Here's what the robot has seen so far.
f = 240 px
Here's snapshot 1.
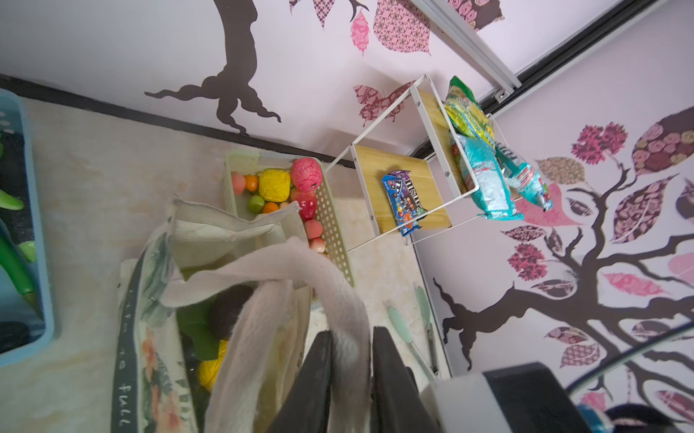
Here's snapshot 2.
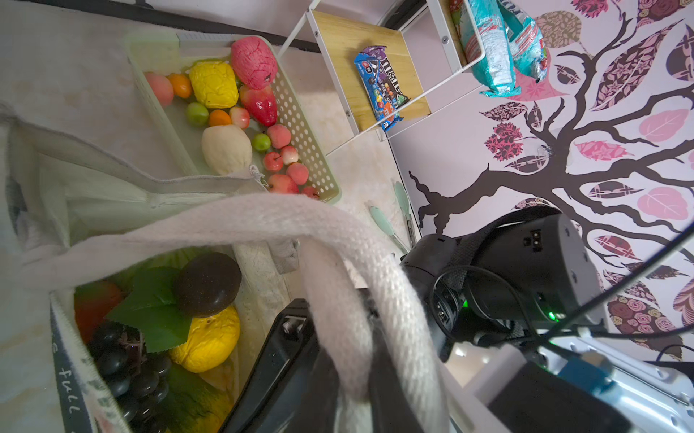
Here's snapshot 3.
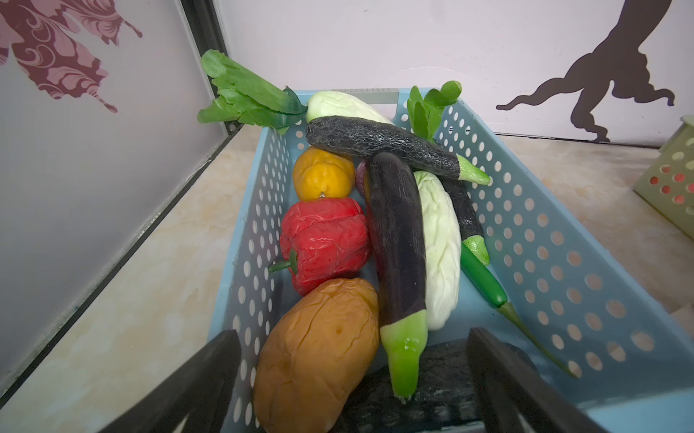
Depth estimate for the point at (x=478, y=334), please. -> The range from the camera to the point at (x=478, y=334) is 9.0 cm.
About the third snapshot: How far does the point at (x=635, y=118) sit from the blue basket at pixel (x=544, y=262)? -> The point at (x=635, y=118) lies at a distance from the blue basket at pixel (x=544, y=262) of about 42.6 cm.
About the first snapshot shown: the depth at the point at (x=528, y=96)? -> The range from the camera to the point at (x=528, y=96) is 62.4 cm.
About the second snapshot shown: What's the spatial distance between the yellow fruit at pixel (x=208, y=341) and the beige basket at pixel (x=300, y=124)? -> The yellow fruit at pixel (x=208, y=341) and the beige basket at pixel (x=300, y=124) sit about 33.9 cm from each other.
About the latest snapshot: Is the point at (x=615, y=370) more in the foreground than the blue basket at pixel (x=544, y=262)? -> yes
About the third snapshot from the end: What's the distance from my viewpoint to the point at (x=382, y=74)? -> The range from the camera to the point at (x=382, y=74) is 55.4 cm.
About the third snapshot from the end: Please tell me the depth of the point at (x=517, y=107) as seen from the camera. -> The camera is separated from the point at (x=517, y=107) by 64.2 cm.
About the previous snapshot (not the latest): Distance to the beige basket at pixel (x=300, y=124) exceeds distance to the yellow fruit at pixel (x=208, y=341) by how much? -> The camera's distance to the beige basket at pixel (x=300, y=124) is greater than its distance to the yellow fruit at pixel (x=208, y=341) by 18.9 cm.
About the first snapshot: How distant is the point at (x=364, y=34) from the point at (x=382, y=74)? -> The direct distance between the point at (x=382, y=74) and the point at (x=364, y=34) works out to 10.8 cm.
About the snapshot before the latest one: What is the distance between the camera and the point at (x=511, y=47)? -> The point at (x=511, y=47) appears at a camera distance of 38.2 cm.
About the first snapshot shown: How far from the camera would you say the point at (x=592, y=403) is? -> The point at (x=592, y=403) lies at roughly 50.6 cm from the camera.
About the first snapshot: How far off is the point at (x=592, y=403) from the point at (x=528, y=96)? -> The 3D distance between the point at (x=528, y=96) and the point at (x=592, y=403) comes to 66.6 cm.
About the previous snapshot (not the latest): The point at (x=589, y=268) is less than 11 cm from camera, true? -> no
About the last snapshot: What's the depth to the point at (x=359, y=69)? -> Looking through the camera, the point at (x=359, y=69) is about 39.3 cm away.
